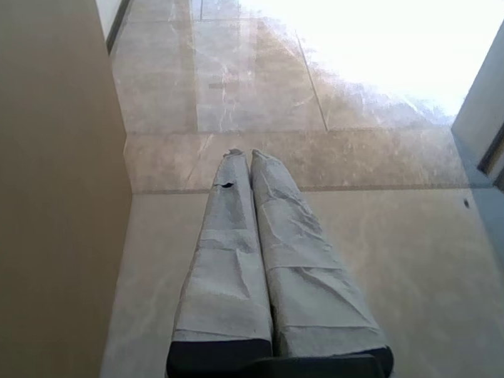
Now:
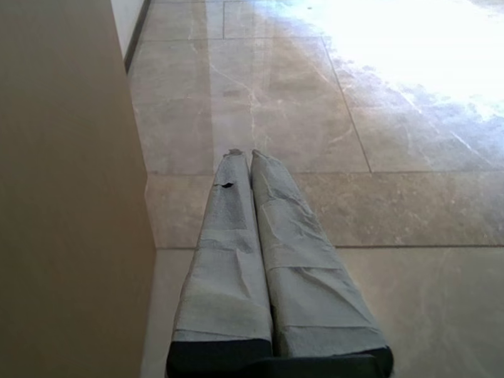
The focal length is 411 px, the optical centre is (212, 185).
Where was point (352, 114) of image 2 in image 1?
[314, 83]
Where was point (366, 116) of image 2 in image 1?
[327, 84]
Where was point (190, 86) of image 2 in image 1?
[168, 61]
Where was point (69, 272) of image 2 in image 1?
[50, 162]
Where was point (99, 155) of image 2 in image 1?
[76, 84]
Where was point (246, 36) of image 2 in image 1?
[222, 18]
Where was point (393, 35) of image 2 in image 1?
[357, 16]
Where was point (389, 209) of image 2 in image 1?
[340, 159]
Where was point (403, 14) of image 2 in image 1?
out of view
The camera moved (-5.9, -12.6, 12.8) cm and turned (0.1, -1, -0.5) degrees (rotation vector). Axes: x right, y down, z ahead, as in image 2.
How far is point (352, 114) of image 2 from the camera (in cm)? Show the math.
Match in image 1: (314, 83)
Lens distortion: small
With the camera's turn undone = (314, 83) rotated by (-0.1, 1, 0.5) degrees = (322, 84)
Parallax in x = 322 - 352 = -30 px
Pixels from centre = 322 - 212 = 110 px
Depth = (focal length × move right - pixels from centre × move ahead) / parallax = (411 × (-5.9) - 110 × 12.8) / (-30) = (-2424.9 - 1408) / (-30) = -3832.9 / (-30) = 127.8 cm
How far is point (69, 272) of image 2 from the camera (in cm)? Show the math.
Match in image 1: (50, 162)
Lens distortion: small
With the camera's turn undone = (50, 162) rotated by (-0.1, 1, 0.5) degrees = (58, 161)
Parallax in y = 161 - 272 = -111 px
Pixels from centre = 161 - 185 = -24 px
Depth = (focal length × move down - pixels from centre × move ahead) / parallax = (411 × (-12.6) - (-24) × 12.8) / (-111) = (-5178.6 - (-307.2)) / (-111) = -4871.4 / (-111) = 43.9 cm
